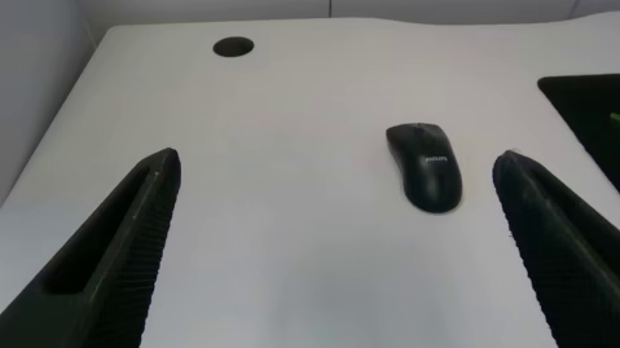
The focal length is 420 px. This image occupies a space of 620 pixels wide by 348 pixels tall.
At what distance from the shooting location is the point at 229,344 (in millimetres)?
301

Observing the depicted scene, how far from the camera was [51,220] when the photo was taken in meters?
0.380

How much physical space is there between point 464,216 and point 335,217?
0.118 metres

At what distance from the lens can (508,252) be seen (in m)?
0.358

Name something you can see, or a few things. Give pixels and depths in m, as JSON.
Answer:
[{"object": "mouse", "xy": [425, 166], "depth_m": 0.390}]

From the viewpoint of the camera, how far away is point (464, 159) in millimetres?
440

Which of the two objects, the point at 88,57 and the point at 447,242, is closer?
the point at 447,242

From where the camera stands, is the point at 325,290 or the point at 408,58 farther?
the point at 408,58

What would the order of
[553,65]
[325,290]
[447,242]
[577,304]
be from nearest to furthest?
[577,304] → [325,290] → [447,242] → [553,65]

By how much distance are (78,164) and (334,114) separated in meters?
0.285

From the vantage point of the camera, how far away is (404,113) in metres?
0.494

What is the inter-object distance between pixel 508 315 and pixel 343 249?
0.136 meters

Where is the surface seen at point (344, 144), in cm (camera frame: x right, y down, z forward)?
(3.8, -3.2, 45.6)

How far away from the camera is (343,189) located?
409mm

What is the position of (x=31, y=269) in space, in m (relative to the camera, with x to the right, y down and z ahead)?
(-0.234, 0.081, 0.344)

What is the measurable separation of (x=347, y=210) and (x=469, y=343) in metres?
0.150

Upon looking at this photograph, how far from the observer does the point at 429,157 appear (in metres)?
0.393

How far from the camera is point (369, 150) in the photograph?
0.449 m
